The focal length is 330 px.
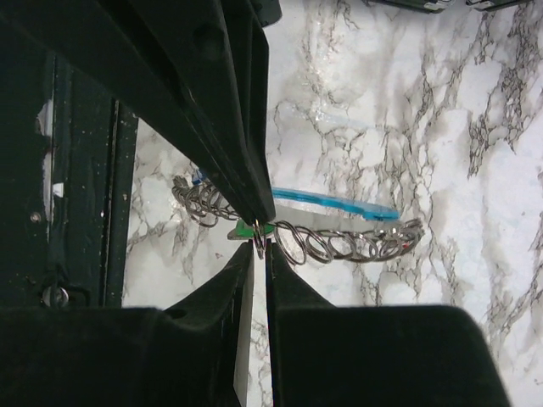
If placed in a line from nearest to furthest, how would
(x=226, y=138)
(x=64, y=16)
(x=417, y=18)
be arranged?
1. (x=64, y=16)
2. (x=226, y=138)
3. (x=417, y=18)

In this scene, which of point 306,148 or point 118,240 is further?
point 118,240

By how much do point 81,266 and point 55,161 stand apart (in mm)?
126

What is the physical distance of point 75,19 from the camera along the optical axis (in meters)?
0.072

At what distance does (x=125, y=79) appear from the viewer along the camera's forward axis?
88mm

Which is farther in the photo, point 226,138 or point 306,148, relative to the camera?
point 306,148

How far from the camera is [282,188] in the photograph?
37.7cm

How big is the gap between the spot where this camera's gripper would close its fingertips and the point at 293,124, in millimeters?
242

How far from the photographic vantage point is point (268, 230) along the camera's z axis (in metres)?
0.149

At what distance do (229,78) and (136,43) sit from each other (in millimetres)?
25

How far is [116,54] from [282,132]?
291 mm

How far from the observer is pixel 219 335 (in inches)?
2.75

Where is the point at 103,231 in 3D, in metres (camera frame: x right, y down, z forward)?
(-0.201, 0.030, 0.389)

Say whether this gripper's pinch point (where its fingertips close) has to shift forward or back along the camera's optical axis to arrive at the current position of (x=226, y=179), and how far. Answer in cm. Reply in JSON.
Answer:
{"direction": "back", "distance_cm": 2.9}

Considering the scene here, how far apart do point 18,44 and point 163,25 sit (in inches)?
14.94

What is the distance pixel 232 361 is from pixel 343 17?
0.358 m

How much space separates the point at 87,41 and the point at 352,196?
0.332 metres

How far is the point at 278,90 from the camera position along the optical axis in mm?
357

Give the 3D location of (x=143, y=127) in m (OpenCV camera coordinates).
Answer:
(-0.142, -0.085, 0.363)

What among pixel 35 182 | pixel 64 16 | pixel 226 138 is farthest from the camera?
pixel 35 182

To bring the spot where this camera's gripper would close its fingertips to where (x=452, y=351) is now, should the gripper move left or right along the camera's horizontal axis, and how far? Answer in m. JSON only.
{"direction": "right", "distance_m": 0.023}

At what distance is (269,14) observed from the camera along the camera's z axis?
13.4 centimetres

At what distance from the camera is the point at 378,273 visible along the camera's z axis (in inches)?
15.69

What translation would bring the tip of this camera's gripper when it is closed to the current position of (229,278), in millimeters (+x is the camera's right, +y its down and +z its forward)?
(-8, 3, -47)

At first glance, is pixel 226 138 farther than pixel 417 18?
No

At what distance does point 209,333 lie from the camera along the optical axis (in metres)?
0.061

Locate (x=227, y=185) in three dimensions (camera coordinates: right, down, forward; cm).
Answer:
(-1.7, -0.7, 12.2)
